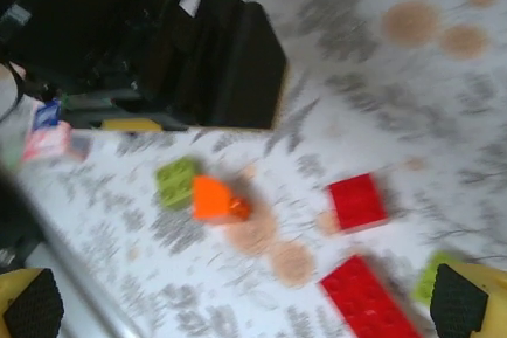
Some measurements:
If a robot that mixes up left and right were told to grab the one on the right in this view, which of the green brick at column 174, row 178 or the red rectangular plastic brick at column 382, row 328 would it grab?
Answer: the green brick
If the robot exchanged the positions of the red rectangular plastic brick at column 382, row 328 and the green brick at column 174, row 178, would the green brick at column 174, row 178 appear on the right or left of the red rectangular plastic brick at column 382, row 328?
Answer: right
